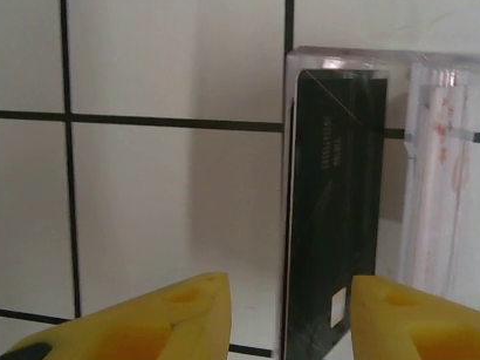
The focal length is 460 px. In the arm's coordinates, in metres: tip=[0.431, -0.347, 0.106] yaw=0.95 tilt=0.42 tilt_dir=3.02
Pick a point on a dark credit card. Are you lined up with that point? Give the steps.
Dark credit card: pixel (333, 196)
Spot straight below the gripper: (314, 243)
Gap right in the image: about 0.003 m
Gap up in the image: about 0.011 m
Image right, in the arm's axes = (cos(yaw), sin(yaw)) = (cos(0.95), sin(0.95)) = (0.582, 0.813)
Image up, in the arm's axes = (-sin(yaw), cos(yaw)) = (-0.813, 0.582)
Move = gap right * image right + gap up * image up = 0.003 * (0.582, 0.813) + 0.011 * (-0.813, 0.582) = (-0.007, 0.009) m
Goal = tip + move = (0.431, -0.347) + (-0.007, 0.009) = (0.424, -0.338) m
Length of the move = sqrt((-0.007)^2 + 0.009^2) = 0.011 m
Lined up (within 0.02 m)? 0.011 < 0.02, so yes
